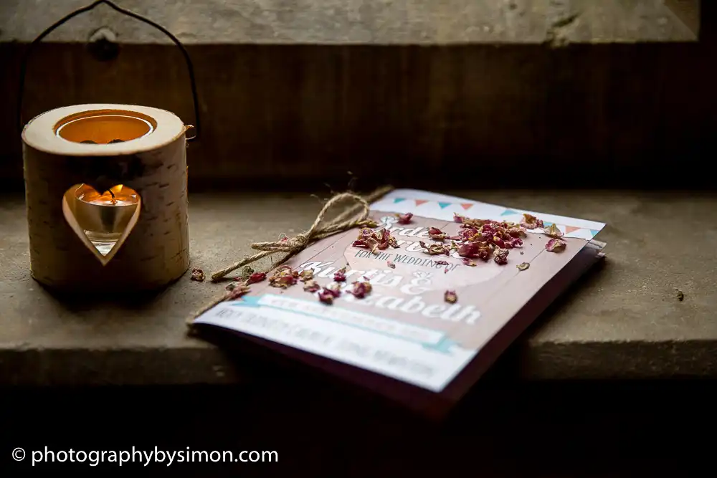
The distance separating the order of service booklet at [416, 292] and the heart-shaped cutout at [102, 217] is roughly 18 centimetres.
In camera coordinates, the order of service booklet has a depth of 70 centimetres.
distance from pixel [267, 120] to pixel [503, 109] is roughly 16 centimetres
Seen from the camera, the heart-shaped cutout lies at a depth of 73 centimetres.
